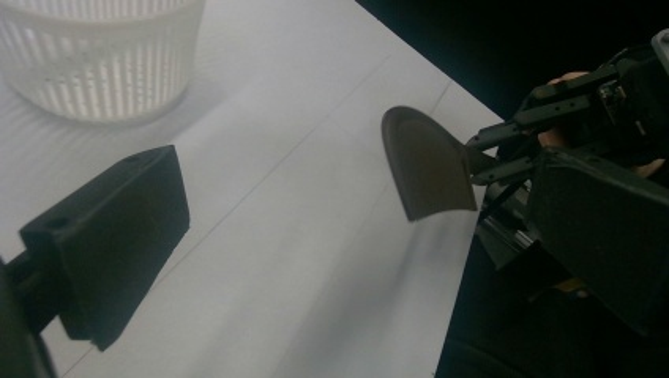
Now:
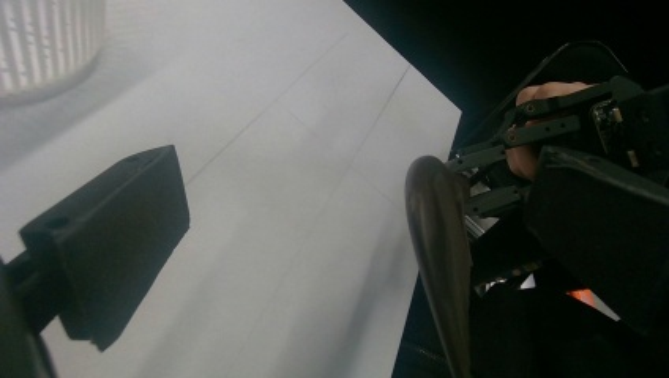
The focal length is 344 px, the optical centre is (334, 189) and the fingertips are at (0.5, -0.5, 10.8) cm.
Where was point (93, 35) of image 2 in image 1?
[184, 70]
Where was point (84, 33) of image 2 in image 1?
[177, 70]
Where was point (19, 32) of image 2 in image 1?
[133, 72]
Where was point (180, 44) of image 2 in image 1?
[249, 73]
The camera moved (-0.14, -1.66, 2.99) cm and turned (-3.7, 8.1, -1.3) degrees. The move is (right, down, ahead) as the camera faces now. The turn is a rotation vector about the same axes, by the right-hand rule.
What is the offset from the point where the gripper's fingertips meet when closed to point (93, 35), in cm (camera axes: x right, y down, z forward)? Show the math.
Same point in image 1: (184, 70)
Lens distortion: small
With the camera's turn undone = (184, 70) rotated by (3.7, -8.1, 1.3) degrees = (120, 30)
Parallax in x = 120 − 93 = 27 px
Pixels from centre = 120 − 334 = -214 px
Depth = (focal length × move right − pixels from centre × move ahead) / parallax = (344 × (-0.14) − (-214) × 2.99) / 27 = (-48.16 − (-639.86)) / 27 = 591.7 / 27 = 21.9 cm
Right of the camera ≈ -15.5 cm
Down from the camera ≈ -9.9 cm
From the fingertips = (right, down, depth) − fingertips = (-15.5, -9.9, 21.9) − (0.5, -0.5, 10.8) = (-16.0, -9.4, 11.1) cm
If I closed now, would that point be between the fingertips? no
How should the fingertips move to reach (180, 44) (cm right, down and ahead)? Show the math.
Same point in image 1: (249, 73)
Lens distortion: small, but the parallax is too slight for a reliable depth
Depth by eye ≈ 28.2 cm
Right of the camera ≈ -12.8 cm
Down from the camera ≈ -12.0 cm
From the fingertips = (right, down, depth) − fingertips = (-12.8, -12.0, 28.2) − (0.5, -0.5, 10.8) = (-13.3, -11.5, 17.4) cm
If I closed now, would that point be between the fingertips? no
